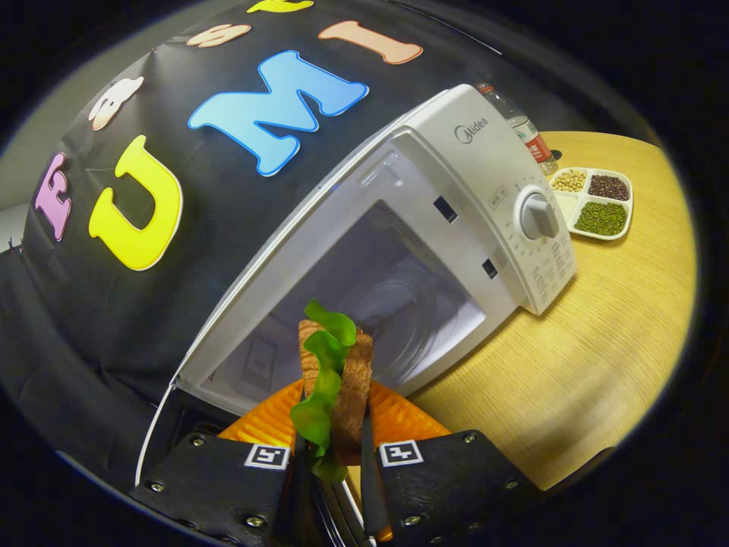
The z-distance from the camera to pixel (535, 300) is 7.7 inches.
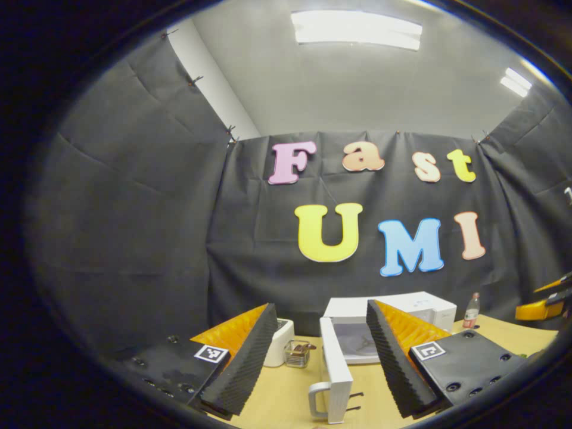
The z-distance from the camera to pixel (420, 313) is 15.9 inches.
